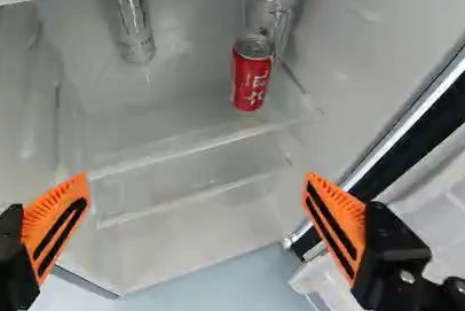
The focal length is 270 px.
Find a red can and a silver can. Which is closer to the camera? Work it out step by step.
Red can: pixel (252, 51), depth ≈ 35.3 cm
Silver can: pixel (132, 28), depth ≈ 43.6 cm
Comparison: 35.3 < 43.6
Closer: red can
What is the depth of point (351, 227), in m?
0.127
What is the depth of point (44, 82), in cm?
40.0
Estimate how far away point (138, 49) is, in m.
0.471
